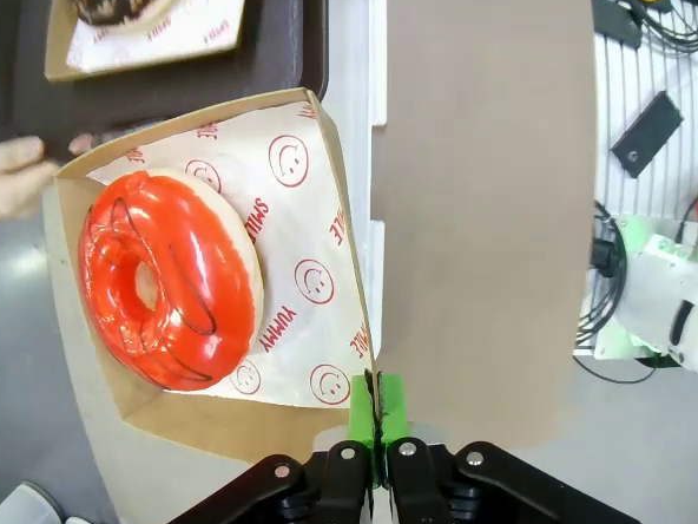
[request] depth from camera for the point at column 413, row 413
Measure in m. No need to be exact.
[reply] Approximately 0.52 m.
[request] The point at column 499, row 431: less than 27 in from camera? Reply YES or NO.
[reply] YES.
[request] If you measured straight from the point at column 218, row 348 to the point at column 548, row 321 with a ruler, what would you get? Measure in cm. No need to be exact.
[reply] Approximately 44 cm.
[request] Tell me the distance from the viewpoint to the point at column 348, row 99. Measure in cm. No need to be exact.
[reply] Approximately 43 cm.
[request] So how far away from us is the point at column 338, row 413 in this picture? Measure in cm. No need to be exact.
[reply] Approximately 17 cm.
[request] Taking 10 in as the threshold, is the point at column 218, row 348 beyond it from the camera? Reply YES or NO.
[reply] NO.
